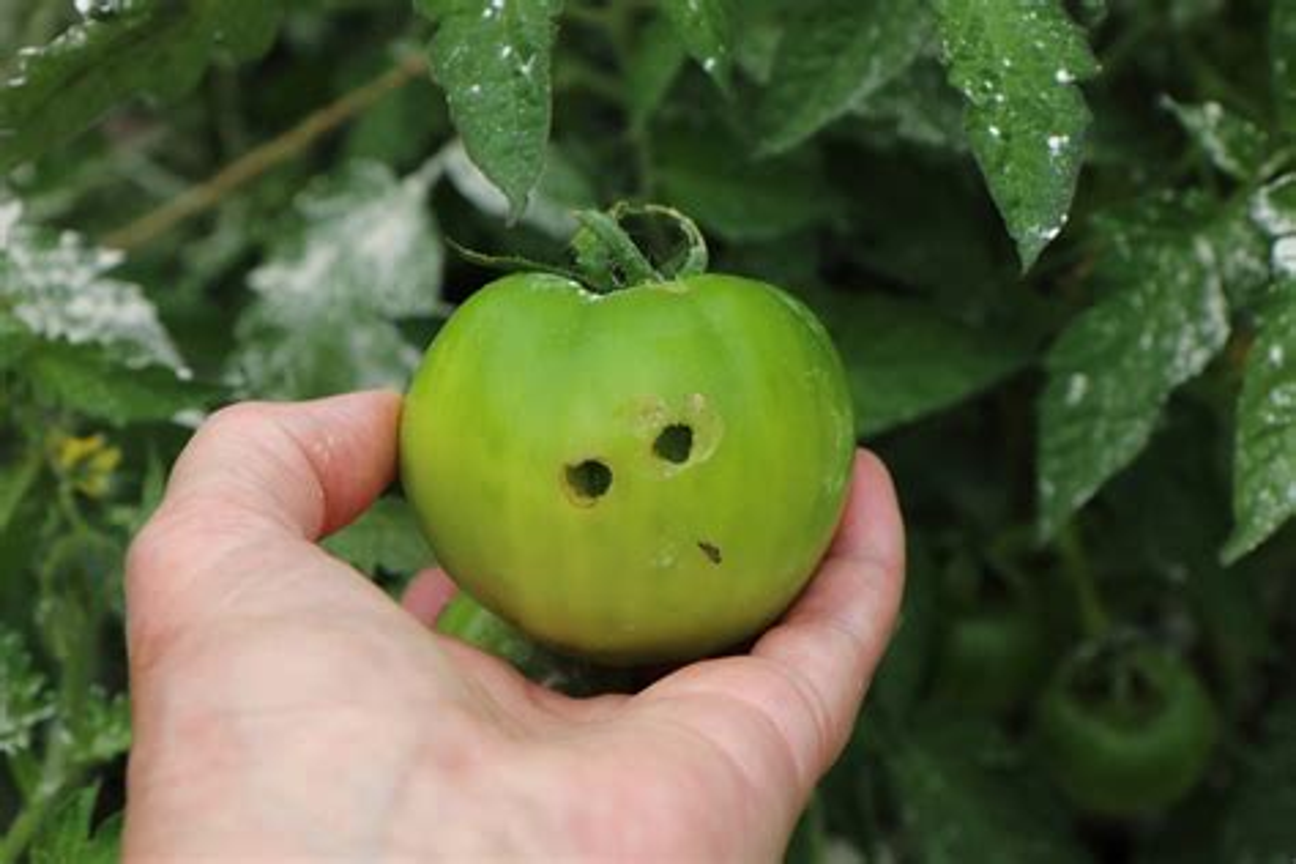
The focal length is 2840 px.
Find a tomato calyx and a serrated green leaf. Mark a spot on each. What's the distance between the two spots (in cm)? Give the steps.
Tomato calyx: pixel (616, 250), depth ≈ 49.0 cm
Serrated green leaf: pixel (1127, 356), depth ≈ 53.6 cm
Gap across the image ≈ 9.7 cm
Depth gap = 53.6 - 49.0 = 4.6 cm
Total distance = √(gap across the image² + depth gap²) = √(9.7² + 4.6²) = 10.7 cm
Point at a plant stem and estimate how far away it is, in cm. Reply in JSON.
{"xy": [263, 159], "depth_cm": 68.9}
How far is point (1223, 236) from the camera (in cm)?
53.8
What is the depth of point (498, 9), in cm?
47.8
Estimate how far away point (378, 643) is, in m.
0.458
